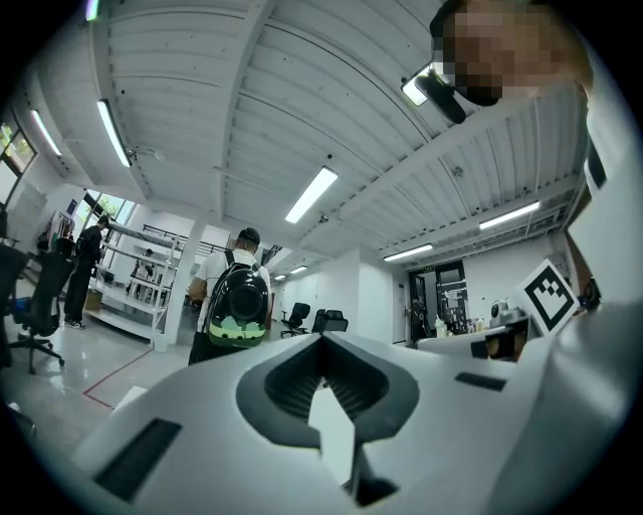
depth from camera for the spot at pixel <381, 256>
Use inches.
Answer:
The depth is 165.9 in.
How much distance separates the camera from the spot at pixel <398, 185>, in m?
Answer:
I'd say 2.013 m.
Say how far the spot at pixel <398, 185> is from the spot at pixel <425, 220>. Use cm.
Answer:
About 122.9 cm.
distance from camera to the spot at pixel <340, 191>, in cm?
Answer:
Approximately 228.3 cm.
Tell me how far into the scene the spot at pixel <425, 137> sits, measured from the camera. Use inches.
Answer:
I'd say 49.4 in.
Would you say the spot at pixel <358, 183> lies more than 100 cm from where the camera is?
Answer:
yes
